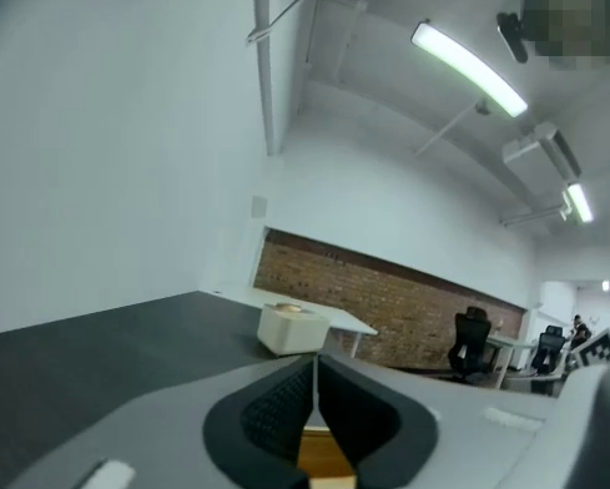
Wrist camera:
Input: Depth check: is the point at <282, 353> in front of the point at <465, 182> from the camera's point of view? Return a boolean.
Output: True
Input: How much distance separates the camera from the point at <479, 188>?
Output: ~2.39m.
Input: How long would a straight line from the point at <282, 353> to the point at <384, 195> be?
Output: ~2.16m.
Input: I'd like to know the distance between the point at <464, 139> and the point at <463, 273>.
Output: ~1.84m.
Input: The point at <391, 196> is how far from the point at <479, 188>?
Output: ~1.88m.
